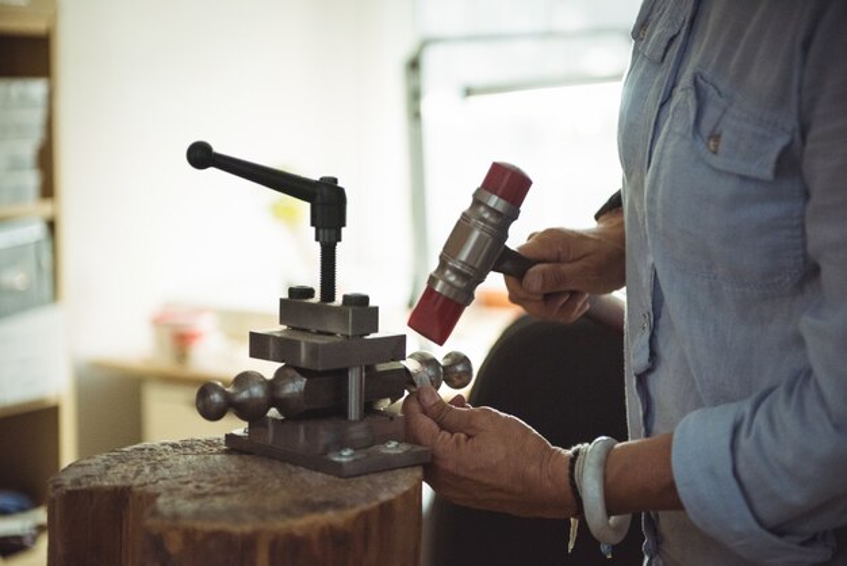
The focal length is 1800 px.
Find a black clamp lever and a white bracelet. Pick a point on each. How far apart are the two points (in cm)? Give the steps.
Black clamp lever: at (296, 188), depth ≈ 120.6 cm
White bracelet: at (598, 497), depth ≈ 119.6 cm
Offset across the image ≈ 28.8 cm
Depth offset = 120.6 - 119.6 = 1.0 cm
Distance = sqrt(offset across the image^2 + depth offset^2) = sqrt(28.8^2 + 1.0^2) = 28.8 cm
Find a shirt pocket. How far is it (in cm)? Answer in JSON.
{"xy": [727, 192], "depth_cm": 117.0}
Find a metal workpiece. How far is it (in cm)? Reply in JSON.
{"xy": [329, 387], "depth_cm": 121.2}
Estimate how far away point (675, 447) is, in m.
1.172
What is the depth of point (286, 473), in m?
1.190
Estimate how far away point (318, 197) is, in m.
1.207
